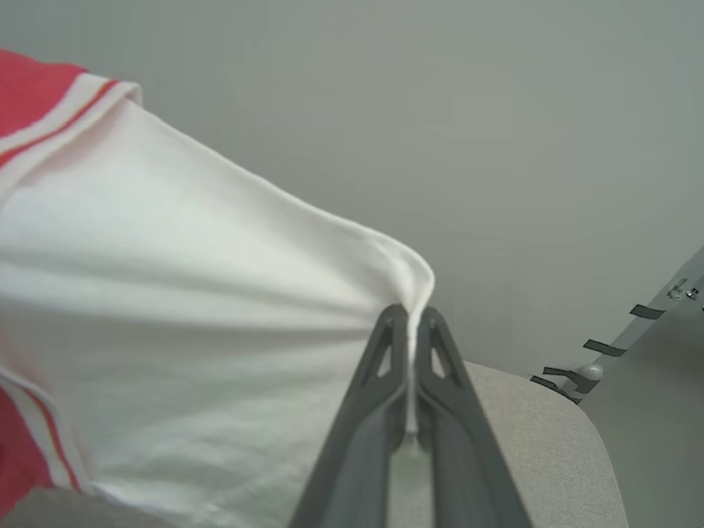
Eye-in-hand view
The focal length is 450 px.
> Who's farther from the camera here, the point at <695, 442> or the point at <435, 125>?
point at <695, 442>
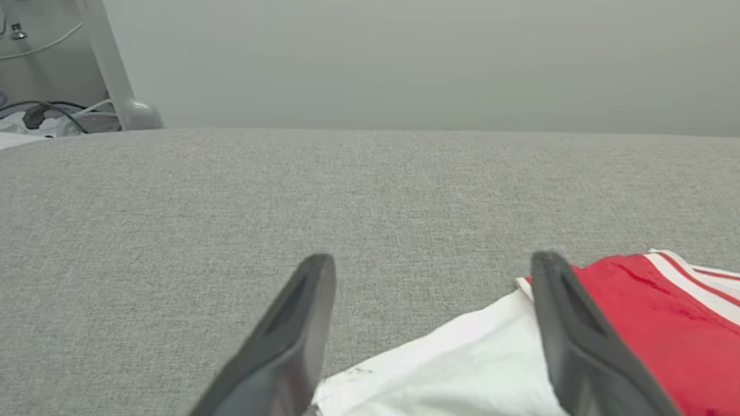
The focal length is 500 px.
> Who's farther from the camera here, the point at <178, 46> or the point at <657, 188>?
point at <178, 46>
